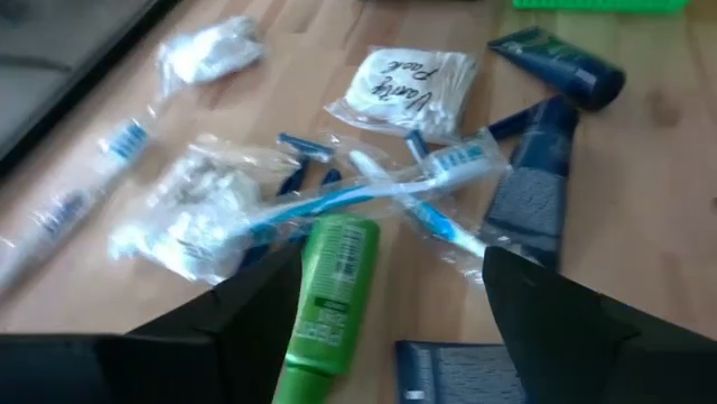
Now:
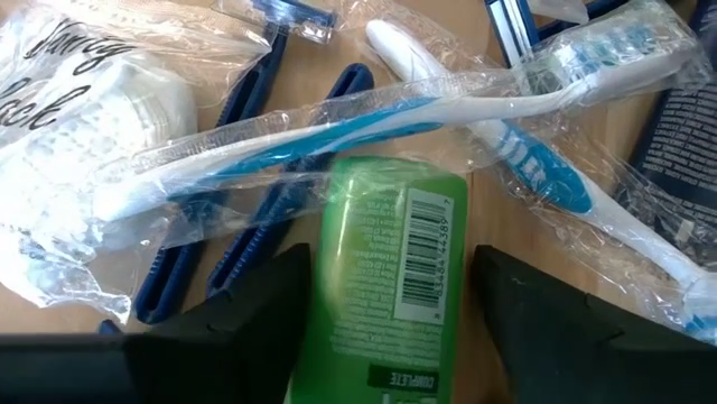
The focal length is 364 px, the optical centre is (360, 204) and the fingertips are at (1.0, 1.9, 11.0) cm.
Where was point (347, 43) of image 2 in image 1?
[338, 162]
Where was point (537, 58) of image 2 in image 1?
[424, 164]
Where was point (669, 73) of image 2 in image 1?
[492, 168]
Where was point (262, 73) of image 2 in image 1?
[296, 178]
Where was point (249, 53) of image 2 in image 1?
[290, 169]
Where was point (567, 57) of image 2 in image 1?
[436, 163]
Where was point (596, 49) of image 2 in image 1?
[450, 159]
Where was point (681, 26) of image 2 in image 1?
[494, 145]
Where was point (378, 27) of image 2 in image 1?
[354, 153]
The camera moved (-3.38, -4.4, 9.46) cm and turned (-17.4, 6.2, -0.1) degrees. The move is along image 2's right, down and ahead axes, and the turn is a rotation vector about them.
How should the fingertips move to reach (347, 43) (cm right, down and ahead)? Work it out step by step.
Match in image 1: (338, 162)
Lens distortion: small
Without the rotation = (338, 162) rotated by (17.4, -6.2, 0.1) degrees = (294, 40)
Parallax in x = 294 - 347 = -53 px
Pixels from centre = 294 - 360 = -66 px
Depth = (focal length × move right - pixels from centre × move ahead) / parallax = (364 × (-3.38) - (-66) × 9.46) / (-53) = (-1230.32 - (-624.36)) / (-53) = -605.96 / (-53) = 11.4 cm
Right of the camera = (x - centre x) × depth / focal length = (347 - 360) × 11.4 / 364 = -0.4 cm
Down from the camera = (y - centre y) × depth / focal length = (43 - 204) × 11.4 / 364 = -5.0 cm
Offset = (right, down, depth) - fingertips = (-0.4, -5.0, 11.4) - (1.0, 1.9, 11.0) = (-1.4, -6.9, 0.4) cm
Between the fingers? no
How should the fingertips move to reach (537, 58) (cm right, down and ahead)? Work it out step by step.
Match in image 1: (424, 164)
Lens distortion: small
Without the rotation = (424, 164) rotated by (17.4, -6.2, 0.1) degrees = (388, 46)
Parallax in x = 388 - 537 = -149 px
Pixels from centre = 388 - 360 = 28 px
Depth = (focal length × move right - pixels from centre × move ahead) / parallax = (364 × (-3.38) - 28 × 9.46) / (-149) = (-1230.32 - 264.88) / (-149) = -1495.2 / (-149) = 10.0 cm
Right of the camera = (x - centre x) × depth / focal length = (537 - 360) × 10.0 / 364 = 4.9 cm
Down from the camera = (y - centre y) × depth / focal length = (58 - 204) × 10.0 / 364 = -4.0 cm
Offset = (right, down, depth) - fingertips = (4.9, -4.0, 10.0) - (1.0, 1.9, 11.0) = (3.9, -5.9, -1.0) cm
Between the fingers? no
